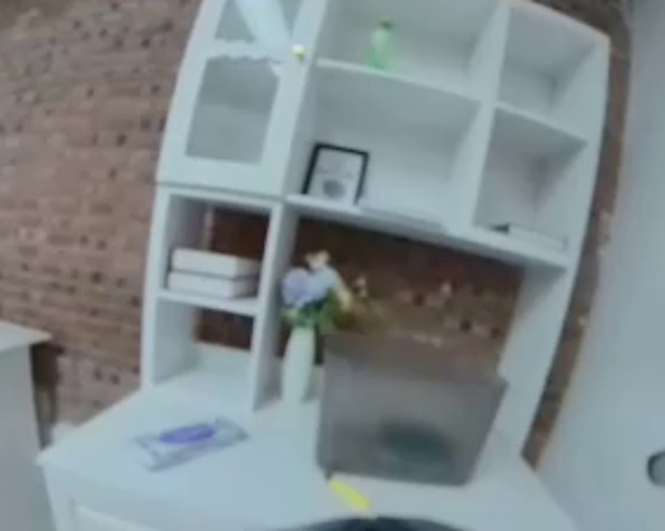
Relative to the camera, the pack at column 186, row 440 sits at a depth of 0.589 meters.
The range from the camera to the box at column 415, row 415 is 0.571 meters.
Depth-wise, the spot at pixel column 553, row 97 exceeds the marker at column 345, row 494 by 0.452 meters.
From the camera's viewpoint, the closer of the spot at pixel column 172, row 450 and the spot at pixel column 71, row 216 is the spot at pixel column 172, row 450.
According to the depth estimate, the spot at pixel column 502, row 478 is 0.633 meters from the camera.
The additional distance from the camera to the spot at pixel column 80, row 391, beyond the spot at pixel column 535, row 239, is 0.415 meters.
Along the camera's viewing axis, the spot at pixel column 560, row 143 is 0.822 meters out.
